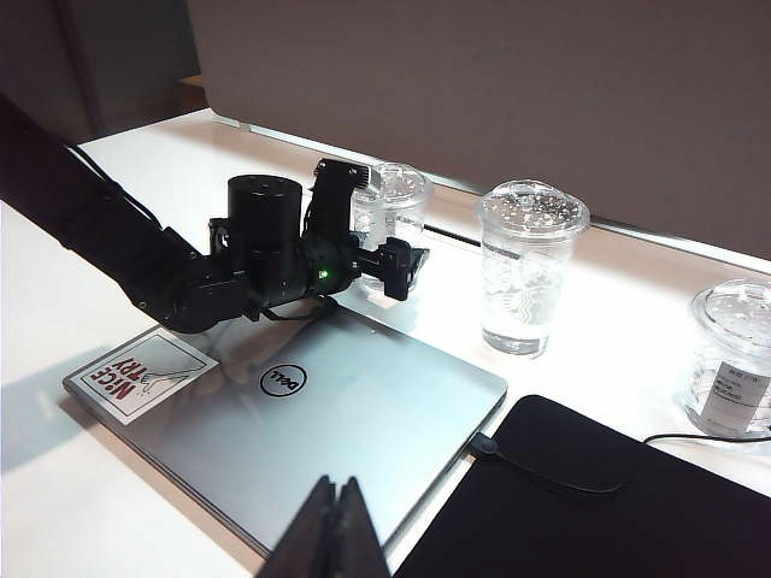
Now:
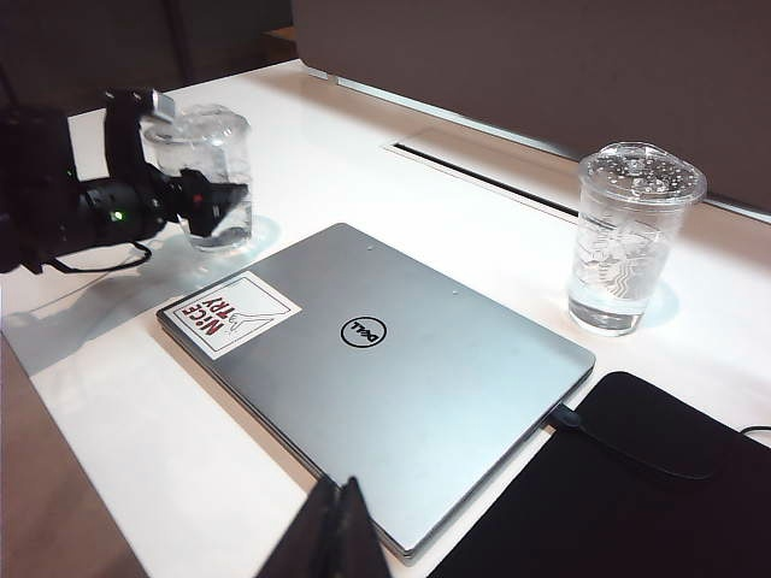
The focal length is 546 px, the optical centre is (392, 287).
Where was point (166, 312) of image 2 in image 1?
[73, 379]
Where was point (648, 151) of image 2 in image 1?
[537, 187]
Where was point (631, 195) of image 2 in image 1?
[523, 230]
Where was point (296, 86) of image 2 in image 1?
[209, 135]
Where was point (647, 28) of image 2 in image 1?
[532, 72]
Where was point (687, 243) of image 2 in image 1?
[581, 267]
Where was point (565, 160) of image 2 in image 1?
[473, 195]
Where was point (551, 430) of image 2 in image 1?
[471, 459]
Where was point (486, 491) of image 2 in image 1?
[411, 529]
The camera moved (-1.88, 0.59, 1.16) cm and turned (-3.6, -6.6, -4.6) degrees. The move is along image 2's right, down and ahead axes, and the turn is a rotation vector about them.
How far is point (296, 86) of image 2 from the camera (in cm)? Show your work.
Match in image 1: (209, 135)
Lens distortion: small
Without the rotation = (209, 135) rotated by (3.6, 6.6, 4.6) degrees = (288, 91)
Shift in x = 288 - 296 = -8 px, too small to triangulate
Depth: about 110.3 cm
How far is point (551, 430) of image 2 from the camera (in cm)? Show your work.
Match in image 1: (471, 459)
Lens distortion: small
Without the rotation = (471, 459) rotated by (3.6, 6.6, 4.6) degrees = (522, 434)
Shift in x = 522 - 551 = -29 px
Pixels from centre = 522 - 392 = 130 px
Depth = (focal length * move right - pixels from centre * move ahead) / shift = (546 * (-1.88) - 130 * 1.16) / (-29) = (-1026.48 - 150.8) / (-29) = -1177.28 / (-29) = 40.6 cm
